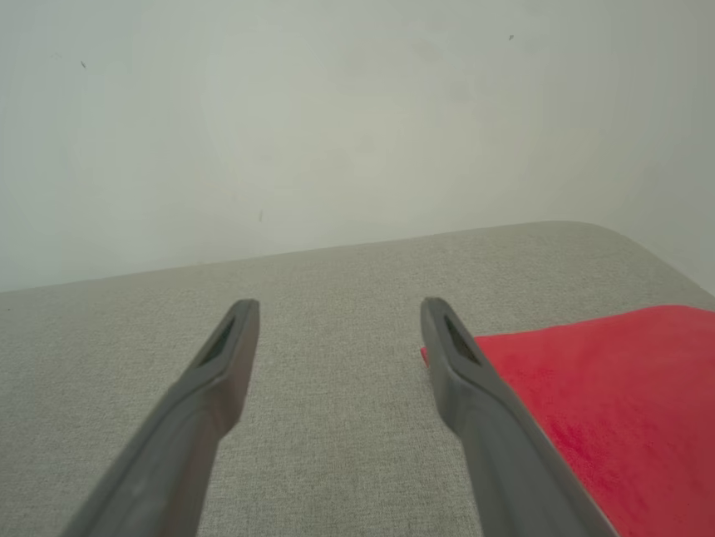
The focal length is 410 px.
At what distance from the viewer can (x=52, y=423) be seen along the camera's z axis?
0.268m

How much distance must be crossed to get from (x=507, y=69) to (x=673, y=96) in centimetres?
23.2

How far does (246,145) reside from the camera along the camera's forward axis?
0.553 meters

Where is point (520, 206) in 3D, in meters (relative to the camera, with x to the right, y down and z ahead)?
(0.239, -0.091, 0.602)

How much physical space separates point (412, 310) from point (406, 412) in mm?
102

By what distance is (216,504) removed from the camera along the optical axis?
0.215 metres

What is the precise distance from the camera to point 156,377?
0.294 metres

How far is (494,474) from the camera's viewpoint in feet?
0.220

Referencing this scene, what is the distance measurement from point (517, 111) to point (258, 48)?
34.2 cm

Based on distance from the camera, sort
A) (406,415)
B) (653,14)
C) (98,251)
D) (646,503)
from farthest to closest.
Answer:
(98,251) > (653,14) > (406,415) > (646,503)

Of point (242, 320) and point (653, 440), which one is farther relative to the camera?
point (653, 440)

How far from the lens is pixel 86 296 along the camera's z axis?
16.63 inches

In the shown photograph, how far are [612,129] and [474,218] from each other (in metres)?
0.216

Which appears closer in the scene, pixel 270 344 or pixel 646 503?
pixel 646 503

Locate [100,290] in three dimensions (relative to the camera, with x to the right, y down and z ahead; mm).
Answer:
(-275, 24, 429)

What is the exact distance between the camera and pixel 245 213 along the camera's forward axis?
59.8 cm

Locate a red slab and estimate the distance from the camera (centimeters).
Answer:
(686, 417), 19.8 centimeters

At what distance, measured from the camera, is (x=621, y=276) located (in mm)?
366
